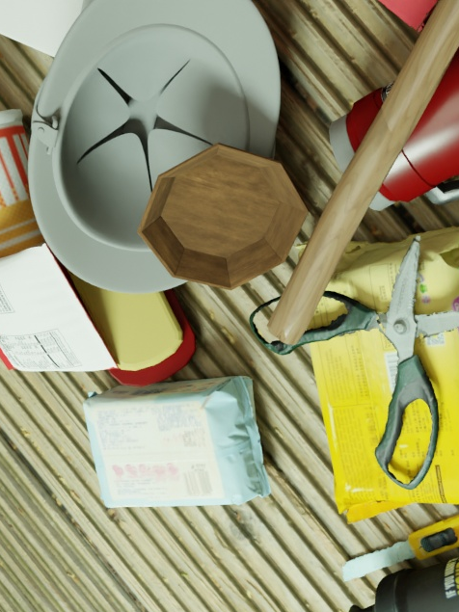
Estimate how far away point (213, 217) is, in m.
0.70
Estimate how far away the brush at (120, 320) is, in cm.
79.5
